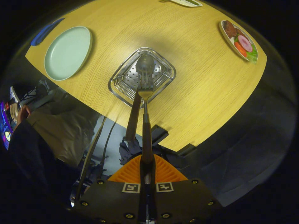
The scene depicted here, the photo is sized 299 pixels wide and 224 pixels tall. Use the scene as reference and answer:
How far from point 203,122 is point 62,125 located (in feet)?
1.694

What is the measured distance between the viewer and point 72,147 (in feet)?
0.961

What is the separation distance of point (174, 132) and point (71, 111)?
44.9 centimetres

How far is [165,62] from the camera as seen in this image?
218 millimetres

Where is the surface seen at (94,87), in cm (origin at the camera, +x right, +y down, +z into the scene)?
(-15.5, -8.1, 25.0)

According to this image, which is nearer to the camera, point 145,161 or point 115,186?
point 115,186

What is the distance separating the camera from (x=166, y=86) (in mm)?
248

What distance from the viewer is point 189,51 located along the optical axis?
19.8cm

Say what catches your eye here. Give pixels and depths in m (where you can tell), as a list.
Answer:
- pale wood-grain tabletop [195,93]: 0.257 m
- empty mint-green plate [68,52]
- square wire cutlery holder [121,79]
- lit screen [4,124]
- dark sleeve [27,146]

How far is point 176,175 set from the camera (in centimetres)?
8.1

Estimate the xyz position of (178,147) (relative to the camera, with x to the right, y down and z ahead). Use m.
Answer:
(0.119, 0.168, 0.383)

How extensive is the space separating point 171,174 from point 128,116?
236mm

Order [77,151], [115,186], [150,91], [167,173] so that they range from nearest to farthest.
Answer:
[115,186], [167,173], [150,91], [77,151]

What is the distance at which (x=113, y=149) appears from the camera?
4.583 feet

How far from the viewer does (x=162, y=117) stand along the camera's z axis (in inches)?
11.84

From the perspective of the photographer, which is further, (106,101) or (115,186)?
(106,101)

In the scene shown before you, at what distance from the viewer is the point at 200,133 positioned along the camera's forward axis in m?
0.343

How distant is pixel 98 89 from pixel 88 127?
0.909ft
